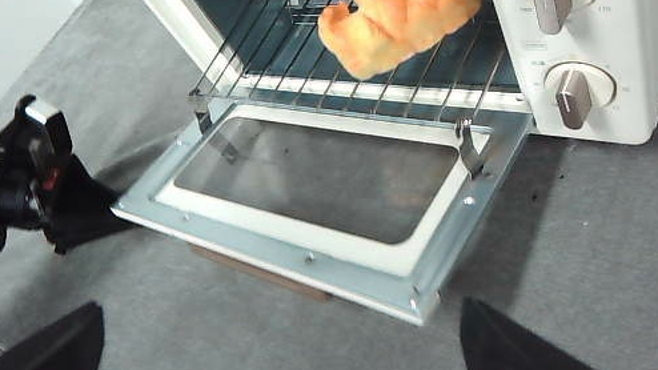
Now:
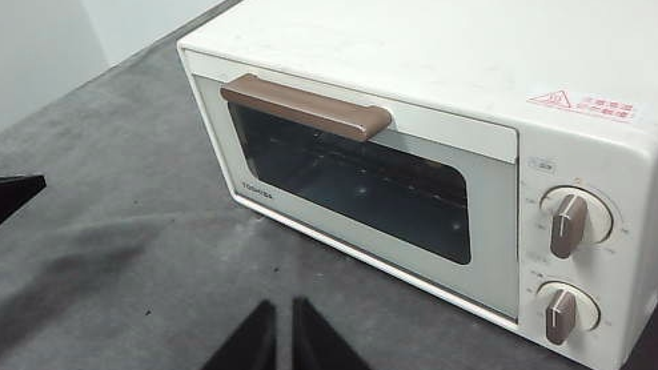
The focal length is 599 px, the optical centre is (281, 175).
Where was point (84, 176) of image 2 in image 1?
[82, 124]
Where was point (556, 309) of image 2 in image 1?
[565, 92]
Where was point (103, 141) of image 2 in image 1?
[89, 85]
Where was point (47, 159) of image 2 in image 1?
hidden
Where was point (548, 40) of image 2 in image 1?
out of view
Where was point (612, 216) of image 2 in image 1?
out of view
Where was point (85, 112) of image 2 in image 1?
[65, 62]
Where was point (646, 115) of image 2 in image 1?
out of view
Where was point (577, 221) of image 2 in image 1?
out of view
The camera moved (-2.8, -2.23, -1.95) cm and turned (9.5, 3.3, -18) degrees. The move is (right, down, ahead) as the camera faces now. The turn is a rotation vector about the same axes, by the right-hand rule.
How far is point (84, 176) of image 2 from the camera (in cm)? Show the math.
Match in image 1: (82, 124)
Lens distortion: small
Without the rotation = (82, 124) rotated by (-9.5, -3.3, 18) degrees = (56, 157)
Parallax in x = 56 − 84 = -28 px
Pixels from centre = 56 − 281 = -225 px
Depth = (focal length × move right − pixels from centre × move ahead) / parallax = (599 × (-2.8) − (-225) × (-1.95)) / (-28) = (-1677.2 − 438.75) / (-28) = -2115.95 / (-28) = 75.6 cm
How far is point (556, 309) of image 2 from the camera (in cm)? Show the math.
Match in image 1: (565, 92)
Lens distortion: small
Without the rotation = (565, 92) rotated by (-9.5, -3.3, 18) degrees = (521, 275)
Parallax in x = 521 − 556 = -35 px
Pixels from centre = 521 − 281 = 240 px
Depth = (focal length × move right − pixels from centre × move ahead) / parallax = (599 × (-2.8) − 240 × (-1.95)) / (-35) = (-1677.2 − (-468)) / (-35) = -1209.2 / (-35) = 34.5 cm
